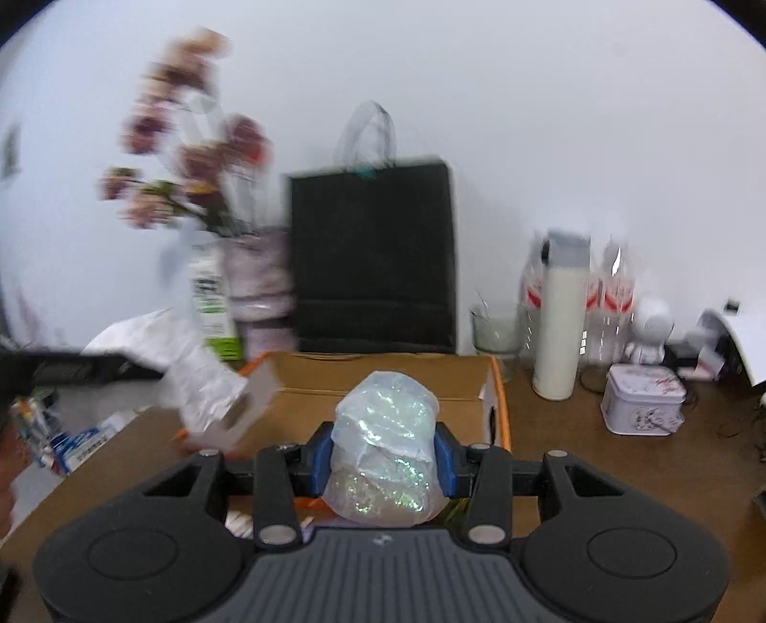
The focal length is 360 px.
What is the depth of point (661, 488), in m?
0.28
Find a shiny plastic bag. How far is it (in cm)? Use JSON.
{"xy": [384, 477], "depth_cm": 11.1}
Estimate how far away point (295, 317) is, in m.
0.57
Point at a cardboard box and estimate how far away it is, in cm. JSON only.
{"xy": [293, 390], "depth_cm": 53.2}
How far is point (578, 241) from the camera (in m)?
0.38
